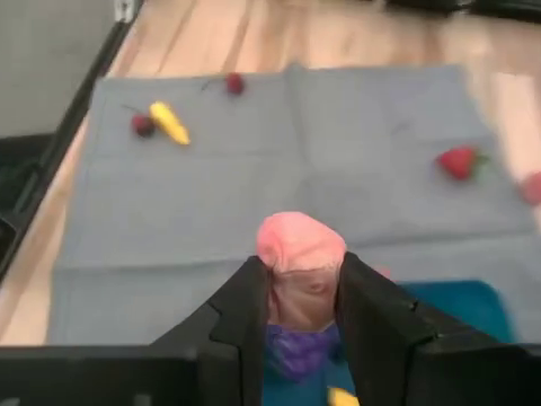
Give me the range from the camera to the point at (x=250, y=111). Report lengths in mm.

398 mm.

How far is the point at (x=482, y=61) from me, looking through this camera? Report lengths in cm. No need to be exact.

46 cm.

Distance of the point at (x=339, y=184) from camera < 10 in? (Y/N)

N.

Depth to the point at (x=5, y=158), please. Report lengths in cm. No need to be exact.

36 cm.

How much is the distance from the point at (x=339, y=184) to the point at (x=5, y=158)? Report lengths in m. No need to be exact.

0.34 m.

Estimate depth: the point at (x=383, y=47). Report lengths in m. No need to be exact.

0.46 m.

